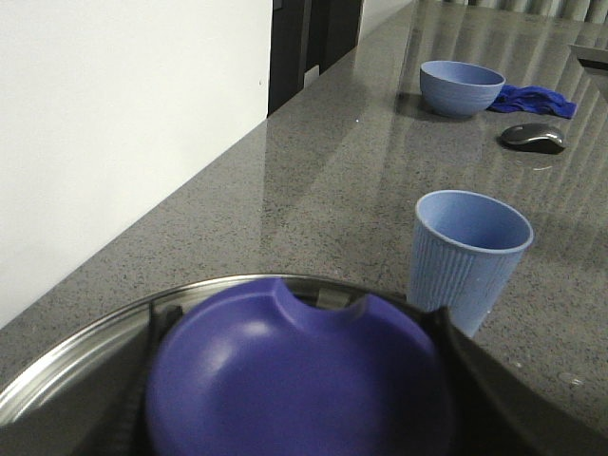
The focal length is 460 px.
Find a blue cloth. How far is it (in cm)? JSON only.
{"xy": [533, 99], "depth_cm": 89.2}
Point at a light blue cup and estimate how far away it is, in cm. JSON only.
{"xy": [471, 237], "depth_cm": 37.5}
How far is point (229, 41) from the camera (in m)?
0.57
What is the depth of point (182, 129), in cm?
51.4
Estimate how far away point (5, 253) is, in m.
0.33
